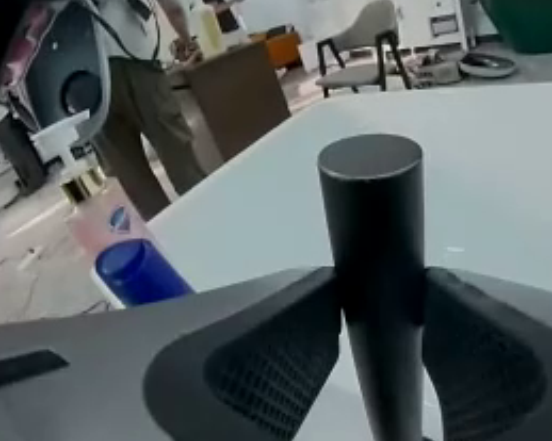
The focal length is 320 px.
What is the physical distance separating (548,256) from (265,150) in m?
0.651

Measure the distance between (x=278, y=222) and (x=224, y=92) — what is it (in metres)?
1.087

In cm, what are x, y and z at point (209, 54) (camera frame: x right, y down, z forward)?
(-34.8, -75.1, 142.6)

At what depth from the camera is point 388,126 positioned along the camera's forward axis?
681 mm

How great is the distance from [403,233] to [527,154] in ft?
1.763

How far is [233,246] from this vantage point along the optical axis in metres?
0.579

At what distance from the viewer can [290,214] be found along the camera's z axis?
0.589m

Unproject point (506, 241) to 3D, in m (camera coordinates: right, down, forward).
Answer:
(0.282, 0.045, 0.350)

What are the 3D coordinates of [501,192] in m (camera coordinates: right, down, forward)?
(0.329, -0.023, 0.407)

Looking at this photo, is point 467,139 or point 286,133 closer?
point 467,139

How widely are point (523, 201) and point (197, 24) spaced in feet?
4.907

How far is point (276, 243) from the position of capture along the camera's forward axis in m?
0.543

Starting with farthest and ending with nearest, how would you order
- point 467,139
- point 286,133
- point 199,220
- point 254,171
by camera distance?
point 286,133 → point 254,171 → point 199,220 → point 467,139

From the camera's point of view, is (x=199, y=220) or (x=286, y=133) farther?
(x=286, y=133)

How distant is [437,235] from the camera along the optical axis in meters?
0.413

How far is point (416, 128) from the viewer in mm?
629

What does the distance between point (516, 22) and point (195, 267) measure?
2.889 m

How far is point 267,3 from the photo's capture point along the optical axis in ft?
13.998

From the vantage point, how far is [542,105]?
0.492 m

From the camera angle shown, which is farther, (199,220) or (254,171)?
(254,171)

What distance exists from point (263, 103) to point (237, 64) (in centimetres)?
25.0

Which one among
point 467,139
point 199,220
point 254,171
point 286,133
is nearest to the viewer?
point 467,139

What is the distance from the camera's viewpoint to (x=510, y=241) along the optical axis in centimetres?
34.7
